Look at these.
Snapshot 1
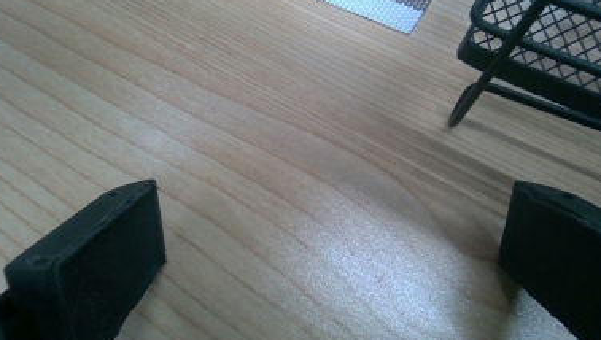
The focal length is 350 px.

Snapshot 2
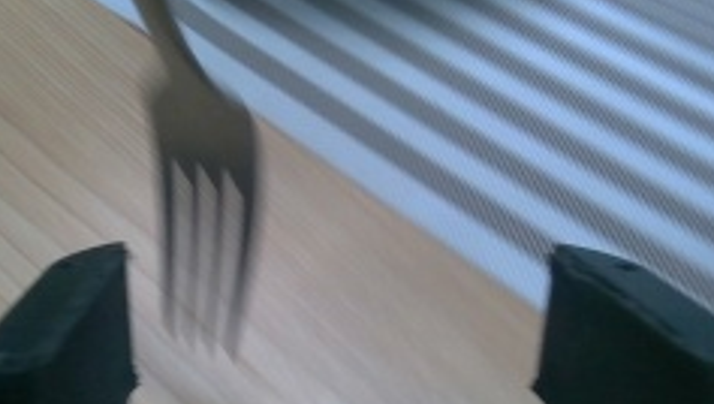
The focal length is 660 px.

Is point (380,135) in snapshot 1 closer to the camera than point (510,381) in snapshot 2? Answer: Yes.
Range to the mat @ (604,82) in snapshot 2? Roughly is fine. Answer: Approximately 27 cm.
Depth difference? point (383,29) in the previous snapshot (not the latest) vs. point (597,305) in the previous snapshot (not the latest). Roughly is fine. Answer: Approximately 7 cm.
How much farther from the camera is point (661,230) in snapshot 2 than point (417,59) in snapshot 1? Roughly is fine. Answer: 10 cm.
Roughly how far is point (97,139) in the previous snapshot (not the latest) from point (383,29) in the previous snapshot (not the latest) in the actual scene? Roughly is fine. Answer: Approximately 11 cm.
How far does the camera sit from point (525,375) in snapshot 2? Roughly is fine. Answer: Approximately 19 cm.
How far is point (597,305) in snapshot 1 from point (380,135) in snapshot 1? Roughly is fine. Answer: Approximately 7 cm.
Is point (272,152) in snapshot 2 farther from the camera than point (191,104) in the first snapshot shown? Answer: Yes.
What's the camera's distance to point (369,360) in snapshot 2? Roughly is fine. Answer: Approximately 19 cm.
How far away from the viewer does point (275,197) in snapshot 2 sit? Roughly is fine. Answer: Approximately 22 cm.
